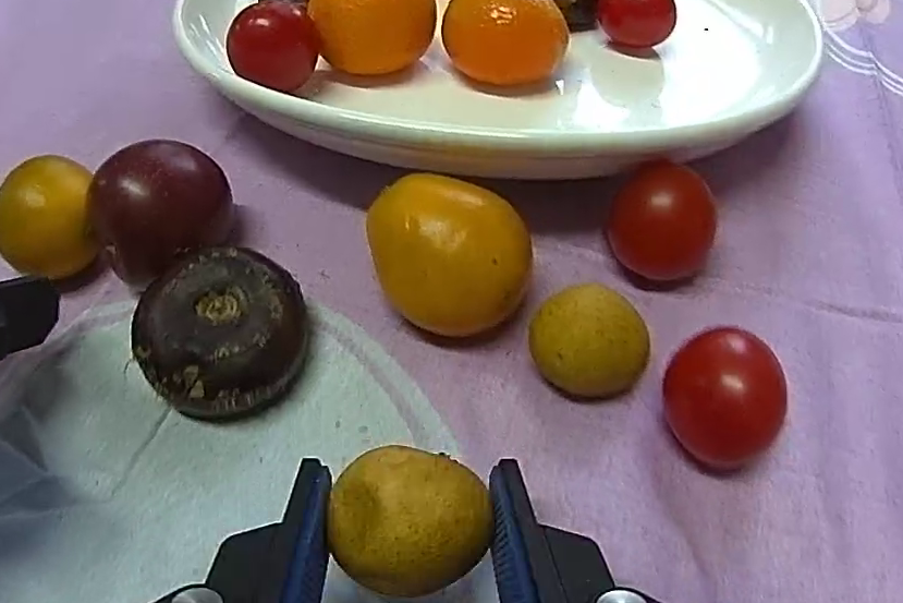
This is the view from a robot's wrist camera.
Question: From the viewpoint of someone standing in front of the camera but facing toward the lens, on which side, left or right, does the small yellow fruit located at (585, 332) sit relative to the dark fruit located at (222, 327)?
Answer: left

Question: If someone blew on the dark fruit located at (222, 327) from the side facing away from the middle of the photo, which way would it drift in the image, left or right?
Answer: right

